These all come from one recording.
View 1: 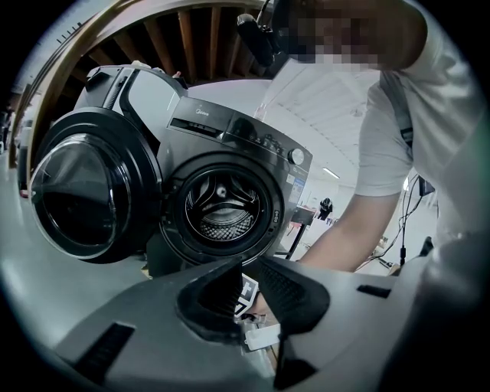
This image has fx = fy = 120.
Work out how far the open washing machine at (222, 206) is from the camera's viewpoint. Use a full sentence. The camera sees the open washing machine at (222, 206) at a depth of 857 millimetres.
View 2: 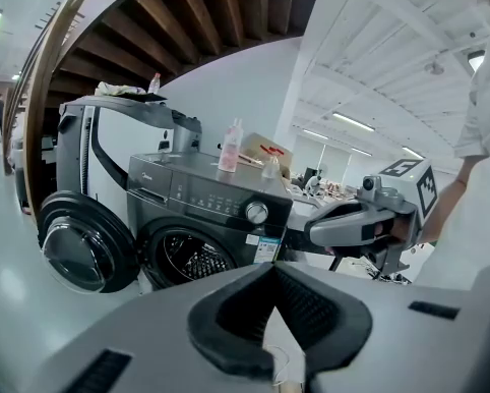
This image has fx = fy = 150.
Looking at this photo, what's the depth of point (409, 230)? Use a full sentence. In camera coordinates, point (409, 230) has a depth of 128 millimetres.
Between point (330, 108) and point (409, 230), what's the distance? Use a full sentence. The distance of point (330, 108) from point (409, 230) is about 4123 millimetres.
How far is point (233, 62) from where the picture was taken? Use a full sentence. From the viewpoint of this photo, point (233, 62) is 1449 millimetres away.
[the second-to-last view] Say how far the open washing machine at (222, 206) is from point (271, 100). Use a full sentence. The open washing machine at (222, 206) and point (271, 100) sit about 2373 millimetres from each other.
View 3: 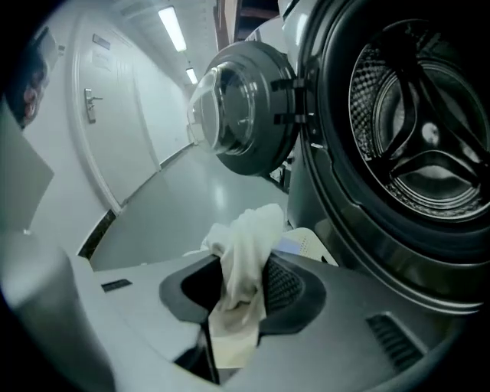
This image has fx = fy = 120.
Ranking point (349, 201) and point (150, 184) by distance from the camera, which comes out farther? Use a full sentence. Of point (349, 201) and point (150, 184), the one with the larger depth is point (150, 184).
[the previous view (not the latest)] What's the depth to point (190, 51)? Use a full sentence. The photo places point (190, 51) at a depth of 1240 millimetres.
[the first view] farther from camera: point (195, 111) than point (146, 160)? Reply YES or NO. YES
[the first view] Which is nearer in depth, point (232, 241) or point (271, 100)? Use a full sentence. Between point (232, 241) and point (271, 100), the one more in the foreground is point (232, 241).
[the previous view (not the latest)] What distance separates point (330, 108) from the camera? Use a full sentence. From where the picture was taken, point (330, 108) is about 3059 millimetres away.
